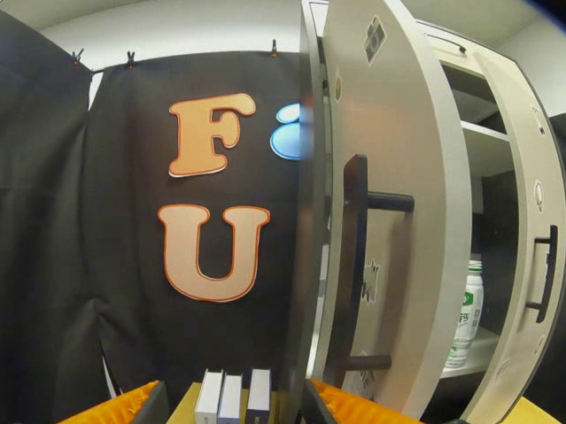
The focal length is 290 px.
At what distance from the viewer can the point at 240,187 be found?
78.5 centimetres

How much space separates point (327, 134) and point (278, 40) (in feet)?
2.54

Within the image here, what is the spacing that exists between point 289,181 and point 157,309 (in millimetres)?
586

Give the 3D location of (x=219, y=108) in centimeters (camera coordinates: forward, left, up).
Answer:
(80.8, 18.3, 36.8)

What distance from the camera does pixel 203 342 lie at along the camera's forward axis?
751 mm

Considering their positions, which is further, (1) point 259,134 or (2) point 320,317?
(1) point 259,134

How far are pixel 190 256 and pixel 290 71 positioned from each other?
0.74 metres

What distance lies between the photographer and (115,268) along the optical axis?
69.8 cm

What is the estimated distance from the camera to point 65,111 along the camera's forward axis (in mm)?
620

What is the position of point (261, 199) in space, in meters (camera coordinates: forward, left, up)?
(0.786, 0.058, 0.040)

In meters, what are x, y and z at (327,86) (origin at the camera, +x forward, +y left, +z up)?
(0.371, -0.070, 0.207)

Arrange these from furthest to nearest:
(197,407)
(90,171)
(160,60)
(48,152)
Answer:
1. (160,60)
2. (90,171)
3. (48,152)
4. (197,407)

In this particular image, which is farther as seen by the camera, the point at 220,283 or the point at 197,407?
the point at 220,283

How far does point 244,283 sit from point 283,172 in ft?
1.23

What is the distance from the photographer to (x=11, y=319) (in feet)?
1.20

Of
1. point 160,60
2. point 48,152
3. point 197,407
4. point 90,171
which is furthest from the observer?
point 160,60

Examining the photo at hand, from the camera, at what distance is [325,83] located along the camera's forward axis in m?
0.37

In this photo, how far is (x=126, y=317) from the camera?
0.69 meters

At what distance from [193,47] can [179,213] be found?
71.2cm

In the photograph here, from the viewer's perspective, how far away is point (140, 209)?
2.468 ft

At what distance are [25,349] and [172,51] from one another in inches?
45.89

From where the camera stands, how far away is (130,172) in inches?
29.71

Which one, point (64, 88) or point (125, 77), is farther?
point (125, 77)
